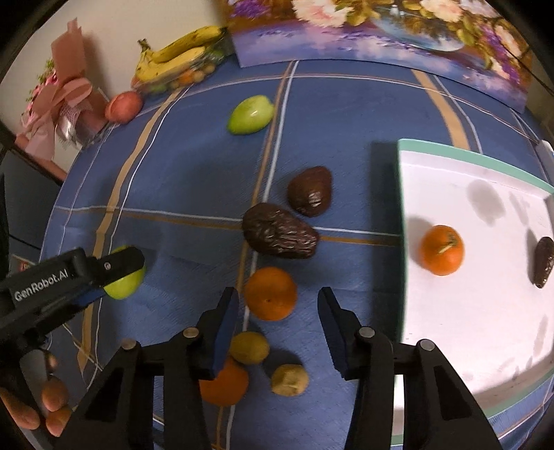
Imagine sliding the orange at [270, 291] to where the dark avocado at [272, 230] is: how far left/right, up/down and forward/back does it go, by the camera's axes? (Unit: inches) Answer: Right 0.0 inches, up 1.5 inches, forward 0.5 inches.
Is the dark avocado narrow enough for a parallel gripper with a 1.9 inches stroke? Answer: Yep.
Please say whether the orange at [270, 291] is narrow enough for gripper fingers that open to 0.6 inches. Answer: Nope.
